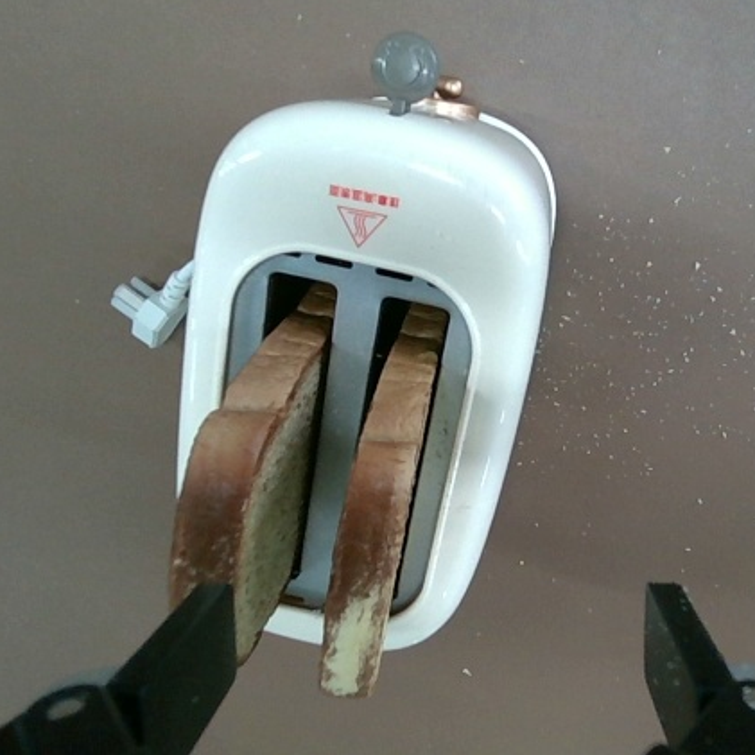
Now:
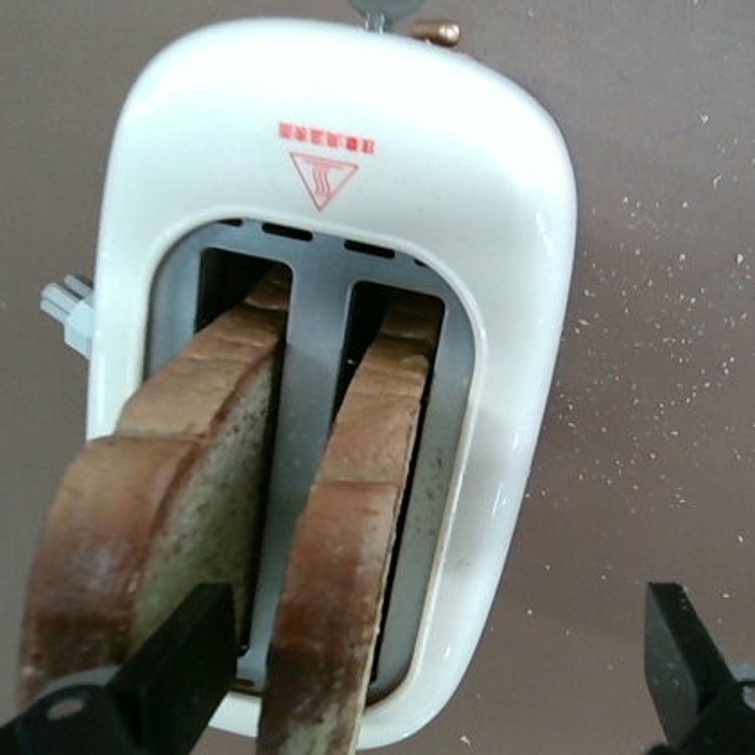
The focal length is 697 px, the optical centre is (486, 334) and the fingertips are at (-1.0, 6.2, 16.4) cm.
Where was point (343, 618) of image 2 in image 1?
[383, 529]
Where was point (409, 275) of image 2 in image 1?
[424, 293]
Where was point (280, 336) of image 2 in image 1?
[327, 337]
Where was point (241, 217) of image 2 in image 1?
[300, 251]
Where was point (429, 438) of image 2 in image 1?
[438, 413]
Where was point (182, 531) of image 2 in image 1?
[267, 476]
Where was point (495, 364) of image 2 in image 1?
[487, 360]
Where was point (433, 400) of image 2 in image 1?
[440, 385]
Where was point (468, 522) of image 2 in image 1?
[467, 477]
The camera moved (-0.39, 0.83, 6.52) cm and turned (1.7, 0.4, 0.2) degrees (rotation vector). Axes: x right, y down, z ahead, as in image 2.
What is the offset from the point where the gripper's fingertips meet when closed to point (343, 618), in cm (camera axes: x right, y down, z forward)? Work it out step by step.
In image 1: (383, 529)
Lens distortion: small
With the camera's turn undone = (383, 529) rotated by (-1.7, -0.4, -0.2) degrees = (378, 552)
Parallax in y = 552 − 618 = -66 px
Pixels from centre = 552 − 334 = 218 px
Depth = (focal length × move down − pixels from centre × move ahead) ÷ parallax = (697 × 0.83 − 218 × 6.52) ÷ (-66) = (578.51 − 1421.36) ÷ (-66) = -842.85 ÷ (-66) = 12.8 cm
Right of the camera = (x − centre x) × depth ÷ focal length = (343 − 486) × 12.8 ÷ 697 = -2.6 cm
Down from the camera = (y − centre y) × depth ÷ focal length = (618 − 334) × 12.8 ÷ 697 = 5.2 cm
From the fingertips = (right, down, depth) − fingertips = (-2.6, 5.2, 12.8) − (-1.0, 6.2, 16.4) = (-1.6, -1.0, -3.6) cm
Between the fingers? maybe
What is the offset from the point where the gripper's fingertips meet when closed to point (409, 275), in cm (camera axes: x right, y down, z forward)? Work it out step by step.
In image 1: (424, 293)
Lens distortion: small
With the camera's turn undone = (424, 293) rotated by (-1.7, -0.4, -0.2) degrees = (419, 314)
Parallax in y = 314 − 275 = 39 px
Pixels from centre = 314 − 334 = -20 px
Depth = (focal length × move down − pixels from centre × move ahead) ÷ parallax = (697 × 0.83 − (-20) × 6.52) ÷ 39 = (578.51 − (-130.4)) ÷ 39 = 708.91 ÷ 39 = 18.2 cm
Right of the camera = (x − centre x) × depth ÷ focal length = (409 − 486) × 18.2 ÷ 697 = -2.0 cm
Down from the camera = (y − centre y) × depth ÷ focal length = (275 − 334) × 18.2 ÷ 697 = -1.5 cm
From the fingertips = (right, down, depth) − fingertips = (-2.0, -1.5, 18.2) − (-1.0, 6.2, 16.4) = (-1.0, -7.7, 1.8) cm
Between the fingers? no
